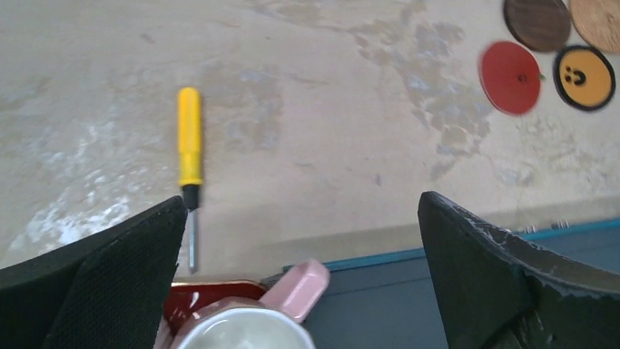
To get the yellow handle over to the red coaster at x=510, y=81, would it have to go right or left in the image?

right

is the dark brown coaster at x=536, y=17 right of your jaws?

yes

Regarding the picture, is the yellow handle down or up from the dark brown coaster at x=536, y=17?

down

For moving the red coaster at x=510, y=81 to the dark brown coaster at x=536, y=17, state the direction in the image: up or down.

up

